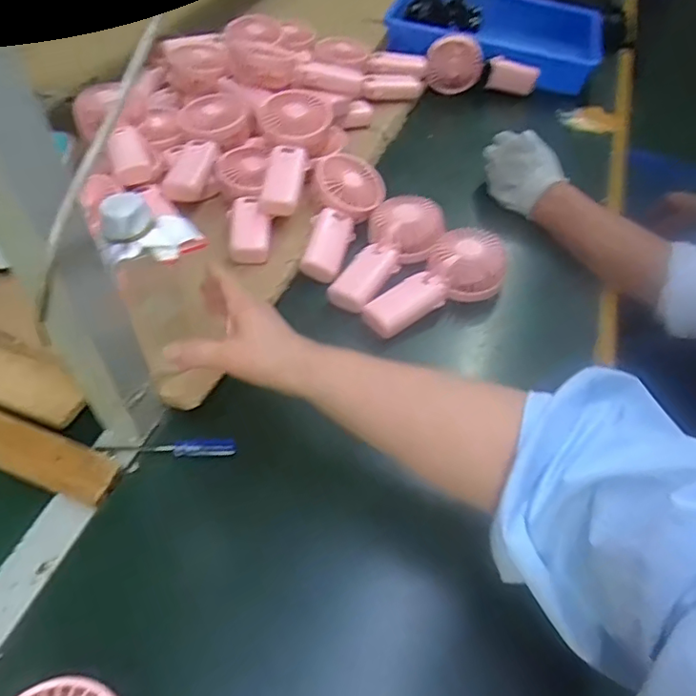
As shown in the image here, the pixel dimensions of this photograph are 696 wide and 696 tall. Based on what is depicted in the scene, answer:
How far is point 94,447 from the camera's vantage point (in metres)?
0.491

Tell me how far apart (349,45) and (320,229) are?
1.436ft

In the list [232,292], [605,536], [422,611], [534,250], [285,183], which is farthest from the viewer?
[534,250]

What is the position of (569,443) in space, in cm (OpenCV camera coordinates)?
(12.9, 5.6, 31.9)

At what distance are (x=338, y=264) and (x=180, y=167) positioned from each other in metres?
0.227

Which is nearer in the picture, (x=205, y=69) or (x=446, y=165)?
(x=205, y=69)

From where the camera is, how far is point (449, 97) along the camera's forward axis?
90.4 cm

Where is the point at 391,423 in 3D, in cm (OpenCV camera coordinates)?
(3.2, 5.5, 39.9)

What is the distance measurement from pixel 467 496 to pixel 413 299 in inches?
9.96

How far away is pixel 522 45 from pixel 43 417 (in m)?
0.997

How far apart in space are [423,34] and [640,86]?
2.628ft

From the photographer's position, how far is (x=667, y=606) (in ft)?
0.768

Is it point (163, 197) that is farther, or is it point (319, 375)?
point (163, 197)

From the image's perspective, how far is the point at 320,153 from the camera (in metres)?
0.700

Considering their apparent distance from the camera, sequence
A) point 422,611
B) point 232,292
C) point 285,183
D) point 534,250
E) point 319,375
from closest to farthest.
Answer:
point 319,375, point 232,292, point 422,611, point 285,183, point 534,250

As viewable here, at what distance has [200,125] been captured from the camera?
0.698m

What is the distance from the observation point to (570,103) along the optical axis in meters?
0.861

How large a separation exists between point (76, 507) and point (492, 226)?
1.953 ft

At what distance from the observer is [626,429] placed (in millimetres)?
323

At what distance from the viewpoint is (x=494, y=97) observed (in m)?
0.929

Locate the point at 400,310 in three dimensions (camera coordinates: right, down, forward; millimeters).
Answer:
(55, -39, 575)

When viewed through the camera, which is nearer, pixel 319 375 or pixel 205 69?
pixel 319 375

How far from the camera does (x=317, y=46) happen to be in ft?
2.952
